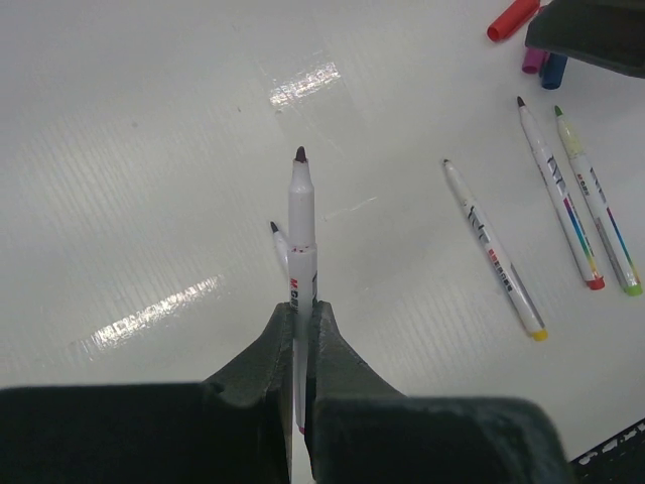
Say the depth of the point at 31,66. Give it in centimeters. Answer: 22.1
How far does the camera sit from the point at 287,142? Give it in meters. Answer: 0.237
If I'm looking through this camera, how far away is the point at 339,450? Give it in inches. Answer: 1.2
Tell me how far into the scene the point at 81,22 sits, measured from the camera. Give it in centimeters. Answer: 22.4
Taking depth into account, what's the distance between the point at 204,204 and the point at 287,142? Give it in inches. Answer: 2.4
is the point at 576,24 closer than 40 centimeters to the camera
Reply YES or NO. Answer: YES
